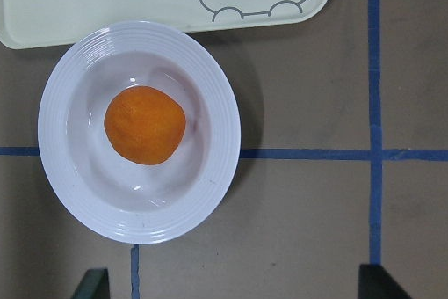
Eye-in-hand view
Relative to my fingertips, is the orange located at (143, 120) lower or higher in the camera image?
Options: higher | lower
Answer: higher
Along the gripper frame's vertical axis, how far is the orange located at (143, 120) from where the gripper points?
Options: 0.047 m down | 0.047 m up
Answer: 0.047 m up
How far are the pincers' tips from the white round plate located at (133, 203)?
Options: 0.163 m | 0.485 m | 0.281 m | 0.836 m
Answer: 0.281 m
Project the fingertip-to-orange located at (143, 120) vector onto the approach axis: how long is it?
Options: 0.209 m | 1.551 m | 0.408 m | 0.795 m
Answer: 0.209 m
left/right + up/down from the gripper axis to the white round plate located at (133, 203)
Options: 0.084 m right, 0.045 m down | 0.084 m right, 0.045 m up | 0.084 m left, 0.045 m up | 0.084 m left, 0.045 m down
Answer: 0.084 m left, 0.045 m down
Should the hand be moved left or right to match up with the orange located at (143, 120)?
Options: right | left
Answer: left
